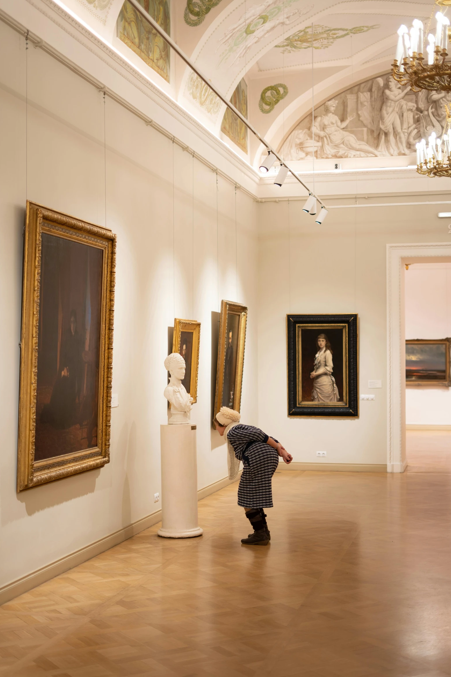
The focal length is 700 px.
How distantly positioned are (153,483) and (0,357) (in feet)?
14.1

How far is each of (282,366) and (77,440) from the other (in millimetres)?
8868

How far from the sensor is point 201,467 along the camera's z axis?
40.7 feet

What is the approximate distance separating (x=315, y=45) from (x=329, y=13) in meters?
1.99

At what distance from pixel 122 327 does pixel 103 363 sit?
2.82 feet

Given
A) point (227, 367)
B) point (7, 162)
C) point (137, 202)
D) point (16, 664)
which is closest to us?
point (16, 664)

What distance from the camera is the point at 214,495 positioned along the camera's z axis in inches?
507

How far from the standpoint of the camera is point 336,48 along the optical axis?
15.0m

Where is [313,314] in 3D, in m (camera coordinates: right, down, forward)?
(2.03, -0.54, 16.05)

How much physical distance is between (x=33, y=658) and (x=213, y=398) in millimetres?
7774

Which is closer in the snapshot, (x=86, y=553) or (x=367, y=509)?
(x=86, y=553)

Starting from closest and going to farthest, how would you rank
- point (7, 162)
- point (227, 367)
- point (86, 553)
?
point (7, 162), point (86, 553), point (227, 367)

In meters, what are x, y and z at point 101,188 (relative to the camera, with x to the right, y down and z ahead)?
(-1.56, -1.88, 8.80)

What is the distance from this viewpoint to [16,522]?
692cm

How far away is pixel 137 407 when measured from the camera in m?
9.77

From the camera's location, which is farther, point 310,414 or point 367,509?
point 310,414

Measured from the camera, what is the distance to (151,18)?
252 inches

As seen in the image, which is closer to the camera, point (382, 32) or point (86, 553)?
point (86, 553)

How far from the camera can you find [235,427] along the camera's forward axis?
9.27 m

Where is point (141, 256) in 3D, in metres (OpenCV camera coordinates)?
(-1.19, -1.16, 9.92)

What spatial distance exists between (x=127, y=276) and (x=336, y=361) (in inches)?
300

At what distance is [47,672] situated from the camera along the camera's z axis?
17.0ft

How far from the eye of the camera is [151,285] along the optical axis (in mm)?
10251
